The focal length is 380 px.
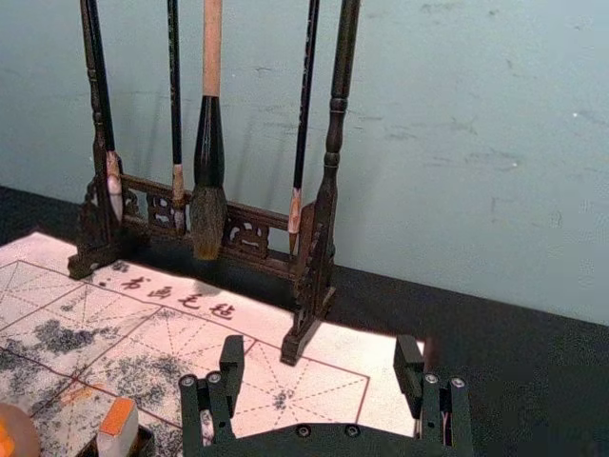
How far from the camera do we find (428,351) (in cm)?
32.7

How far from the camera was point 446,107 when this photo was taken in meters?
0.367

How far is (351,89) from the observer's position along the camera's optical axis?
0.389 meters

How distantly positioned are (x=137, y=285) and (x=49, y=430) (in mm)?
168

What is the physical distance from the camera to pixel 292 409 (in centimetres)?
26.5

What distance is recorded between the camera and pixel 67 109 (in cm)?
52.3

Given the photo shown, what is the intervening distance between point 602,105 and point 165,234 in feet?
1.387

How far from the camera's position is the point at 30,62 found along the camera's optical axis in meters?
0.512

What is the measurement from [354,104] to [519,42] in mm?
156

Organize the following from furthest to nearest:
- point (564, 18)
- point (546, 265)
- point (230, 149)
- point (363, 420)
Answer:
point (230, 149), point (546, 265), point (564, 18), point (363, 420)

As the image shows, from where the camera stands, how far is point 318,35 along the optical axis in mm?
385

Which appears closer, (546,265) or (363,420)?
(363,420)

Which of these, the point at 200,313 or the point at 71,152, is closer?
the point at 200,313

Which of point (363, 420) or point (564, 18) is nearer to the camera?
point (363, 420)

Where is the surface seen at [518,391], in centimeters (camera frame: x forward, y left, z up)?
(29.4, -17.1, -12.9)

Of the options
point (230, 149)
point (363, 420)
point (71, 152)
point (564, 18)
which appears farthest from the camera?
point (71, 152)

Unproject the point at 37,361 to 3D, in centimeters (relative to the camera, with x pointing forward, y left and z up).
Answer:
(28.7, 20.4, -10.2)

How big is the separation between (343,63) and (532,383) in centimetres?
29.2

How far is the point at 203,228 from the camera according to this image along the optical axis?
320 millimetres

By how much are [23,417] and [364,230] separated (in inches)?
13.43

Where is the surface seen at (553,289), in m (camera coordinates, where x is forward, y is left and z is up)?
(0.392, -0.265, -0.065)

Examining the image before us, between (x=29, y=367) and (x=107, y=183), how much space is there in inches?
6.97

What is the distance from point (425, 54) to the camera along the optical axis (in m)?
0.357
